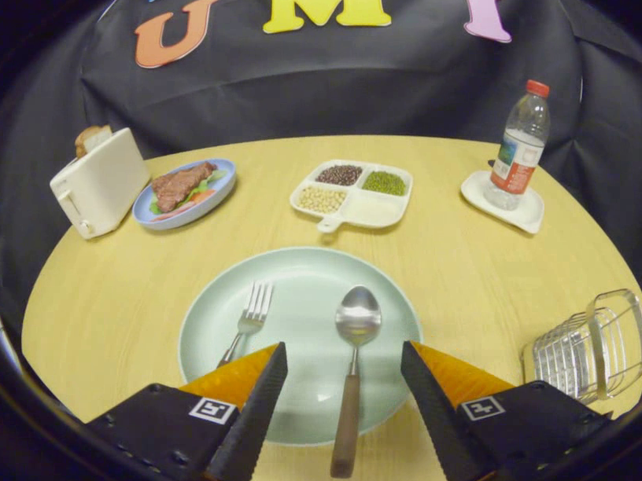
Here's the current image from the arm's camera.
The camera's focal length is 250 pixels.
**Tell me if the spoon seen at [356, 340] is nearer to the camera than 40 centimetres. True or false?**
true

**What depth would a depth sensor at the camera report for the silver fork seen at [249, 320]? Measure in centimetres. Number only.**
22.3

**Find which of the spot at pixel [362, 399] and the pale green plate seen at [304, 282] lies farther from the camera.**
pale green plate seen at [304, 282]

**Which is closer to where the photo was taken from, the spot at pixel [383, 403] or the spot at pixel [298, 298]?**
spot at pixel [383, 403]

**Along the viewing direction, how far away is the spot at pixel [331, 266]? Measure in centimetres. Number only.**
25.2

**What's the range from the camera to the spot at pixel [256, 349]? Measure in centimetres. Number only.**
20.2

